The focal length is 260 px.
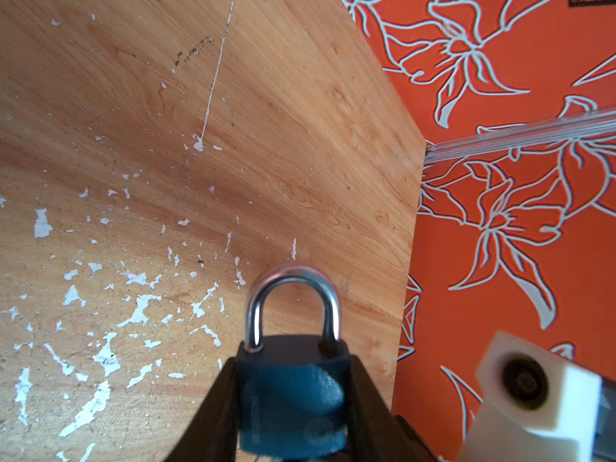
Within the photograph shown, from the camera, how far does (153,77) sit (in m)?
0.227

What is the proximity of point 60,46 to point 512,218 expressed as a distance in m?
0.785

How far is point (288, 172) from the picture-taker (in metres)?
0.352

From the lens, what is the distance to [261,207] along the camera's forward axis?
32.0 centimetres

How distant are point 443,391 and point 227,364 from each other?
65.4cm

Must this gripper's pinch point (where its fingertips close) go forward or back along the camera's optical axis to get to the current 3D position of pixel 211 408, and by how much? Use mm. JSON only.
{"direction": "back", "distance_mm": 26}

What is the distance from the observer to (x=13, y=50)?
0.162m

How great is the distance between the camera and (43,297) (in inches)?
6.93

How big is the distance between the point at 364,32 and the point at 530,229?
0.520m

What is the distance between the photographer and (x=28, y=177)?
0.555 feet

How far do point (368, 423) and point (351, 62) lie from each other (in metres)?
0.516

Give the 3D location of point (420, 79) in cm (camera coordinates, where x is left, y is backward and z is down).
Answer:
(-24.7, -58.4, -31.5)

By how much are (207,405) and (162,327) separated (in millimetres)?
204

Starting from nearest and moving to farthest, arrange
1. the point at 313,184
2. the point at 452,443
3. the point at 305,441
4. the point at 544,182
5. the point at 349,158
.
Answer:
the point at 305,441 < the point at 313,184 < the point at 349,158 < the point at 452,443 < the point at 544,182

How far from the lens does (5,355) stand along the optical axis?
0.536 feet

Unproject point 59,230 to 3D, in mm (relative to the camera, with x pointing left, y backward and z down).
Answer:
(188, -182, -1)

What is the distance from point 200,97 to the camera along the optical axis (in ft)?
0.853

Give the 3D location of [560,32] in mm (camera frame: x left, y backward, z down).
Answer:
(-418, -451, -310)

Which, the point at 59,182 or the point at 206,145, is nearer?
the point at 59,182

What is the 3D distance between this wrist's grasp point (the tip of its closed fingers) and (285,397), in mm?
13

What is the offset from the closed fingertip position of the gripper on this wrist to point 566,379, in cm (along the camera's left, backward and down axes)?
(-11.0, -1.8, 0.8)

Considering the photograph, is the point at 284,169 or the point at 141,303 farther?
the point at 284,169

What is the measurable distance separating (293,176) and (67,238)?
252mm

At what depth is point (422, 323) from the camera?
660 millimetres

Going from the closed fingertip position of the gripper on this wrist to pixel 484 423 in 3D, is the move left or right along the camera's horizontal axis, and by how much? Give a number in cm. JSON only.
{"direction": "right", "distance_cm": 9.6}

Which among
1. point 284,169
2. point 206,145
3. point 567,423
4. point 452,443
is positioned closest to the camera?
point 567,423

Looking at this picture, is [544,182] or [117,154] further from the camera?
[544,182]
